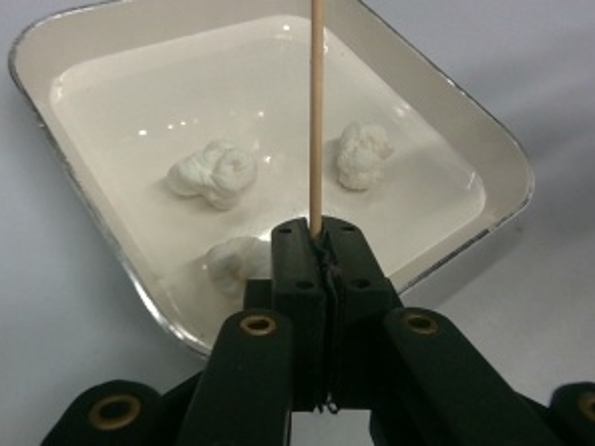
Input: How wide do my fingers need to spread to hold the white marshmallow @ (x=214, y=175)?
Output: Roughly 2.3 centimeters.
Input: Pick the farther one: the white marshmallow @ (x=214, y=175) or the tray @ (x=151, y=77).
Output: The tray, by depth.
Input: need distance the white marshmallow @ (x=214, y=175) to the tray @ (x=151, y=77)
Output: Around 5.9 centimeters.
